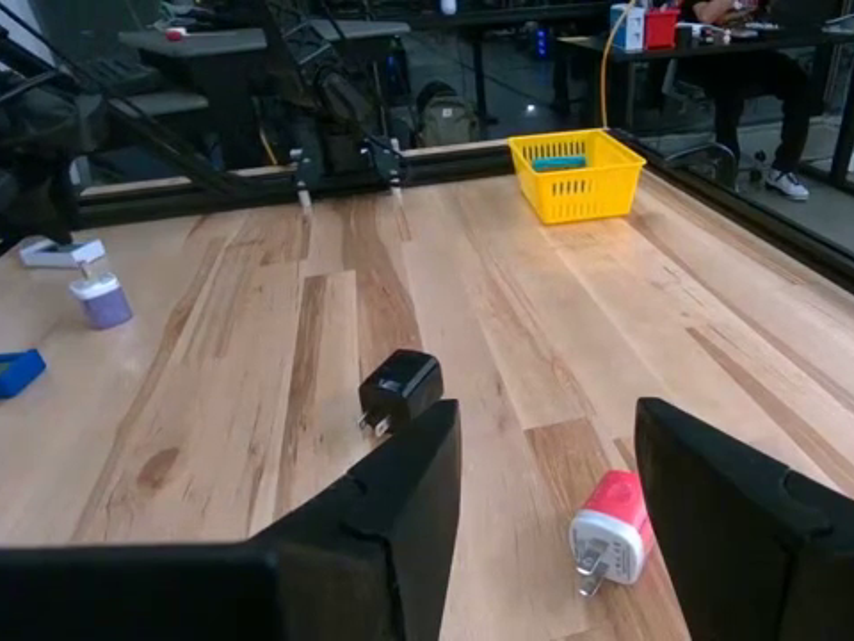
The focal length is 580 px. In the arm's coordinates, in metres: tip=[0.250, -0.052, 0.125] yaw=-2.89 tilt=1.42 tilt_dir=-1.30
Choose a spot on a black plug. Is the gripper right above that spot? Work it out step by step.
Black plug: at (399, 390)
Going straight down, the gripper lands: below the picture
Error right in the picture ≈ -0.075 m
Error up in the picture ≈ 0.166 m
Picture right, in the arm's axes = (cos(yaw), sin(yaw)) = (cos(-2.89), sin(-2.89)) = (-0.969, -0.249)
Picture up, in the arm's axes = (-sin(yaw), cos(yaw)) = (0.249, -0.969)
Move = error right * picture right + error up * picture up = -0.075 * (-0.969, -0.249) + 0.166 * (0.249, -0.969) = (0.114, -0.142) m
New position = tip + move = (0.250, -0.052) + (0.114, -0.142) = (0.364, -0.194) m
Length of the move = sqrt(0.114^2 + (-0.142)^2) = 0.182 m
Lined up (within 0.02 m)? 0.182 >= 0.02, so no
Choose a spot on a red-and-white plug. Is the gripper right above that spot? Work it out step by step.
Red-and-white plug: at (609, 533)
Going straight down, the gripper lands: below the picture
Error right in the picture ≈ 0.023 m
Error up in the picture ≈ 0.068 m
Picture right, in the arm's axes = (cos(yaw), sin(yaw)) = (cos(-2.89), sin(-2.89)) = (-0.969, -0.249)
Picture up, in the arm's axes = (-sin(yaw), cos(yaw)) = (0.249, -0.969)
Move = error right * picture right + error up * picture up = 0.023 * (-0.969, -0.249) + 0.068 * (0.249, -0.969) = (-0.005, -0.072) m
New position = tip + move = (0.250, -0.052) + (-0.005, -0.072) = (0.245, -0.124) m
Length of the move = sqrt((-0.005)^2 + (-0.072)^2) = 0.072 m
Lined up (within 0.02 m)? 0.072 >= 0.02, so no
